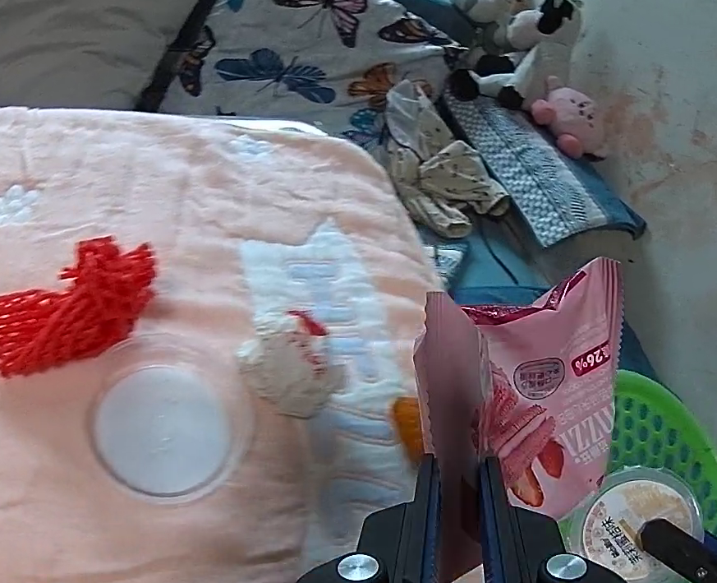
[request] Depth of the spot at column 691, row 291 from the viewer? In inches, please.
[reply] About 35.4 inches.
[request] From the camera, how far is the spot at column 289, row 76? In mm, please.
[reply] The depth is 1001 millimetres.
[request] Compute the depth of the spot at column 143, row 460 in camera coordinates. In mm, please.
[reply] I'd estimate 235 millimetres.
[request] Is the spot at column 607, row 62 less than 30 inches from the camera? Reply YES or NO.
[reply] NO
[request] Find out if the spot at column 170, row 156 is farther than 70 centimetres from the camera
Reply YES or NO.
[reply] NO
